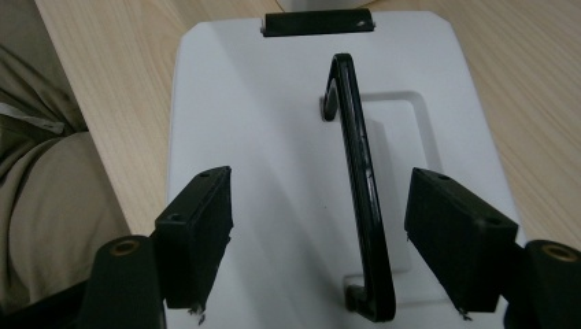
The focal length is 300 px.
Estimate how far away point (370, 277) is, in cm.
9.4
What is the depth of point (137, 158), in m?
0.18
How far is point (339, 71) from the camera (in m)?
0.12
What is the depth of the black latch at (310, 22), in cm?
18.9
